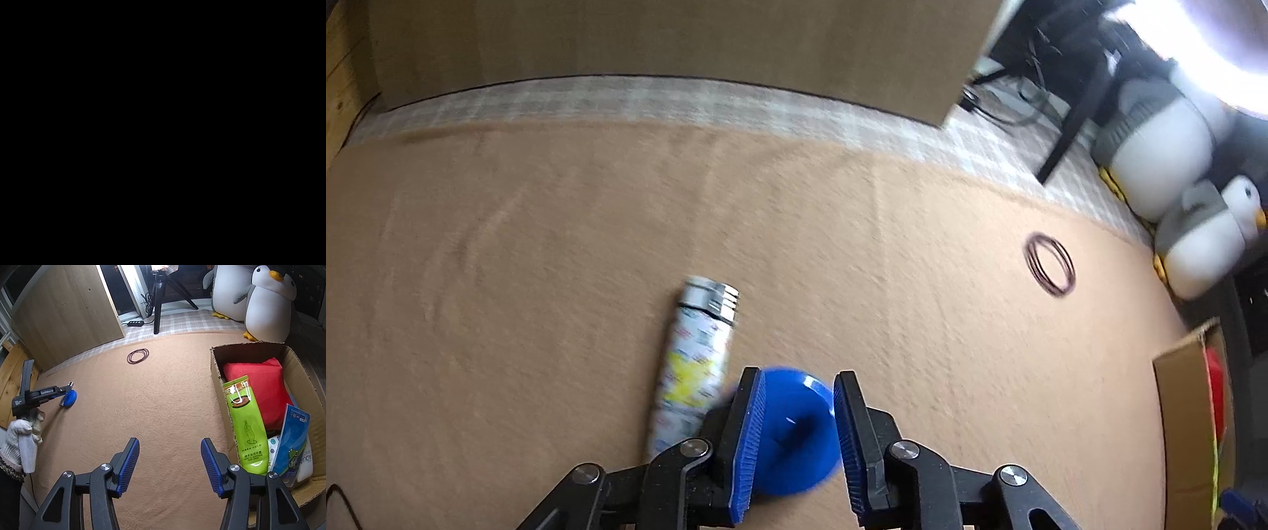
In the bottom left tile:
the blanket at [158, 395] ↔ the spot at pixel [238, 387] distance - 144 mm
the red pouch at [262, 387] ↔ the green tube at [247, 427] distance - 63 mm
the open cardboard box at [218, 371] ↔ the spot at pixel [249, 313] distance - 201 mm
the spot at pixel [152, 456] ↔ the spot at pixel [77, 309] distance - 480 mm
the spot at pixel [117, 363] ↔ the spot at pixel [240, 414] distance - 309 mm
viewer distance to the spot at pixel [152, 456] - 204 mm
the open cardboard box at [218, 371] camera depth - 173 mm
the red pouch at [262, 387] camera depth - 153 mm
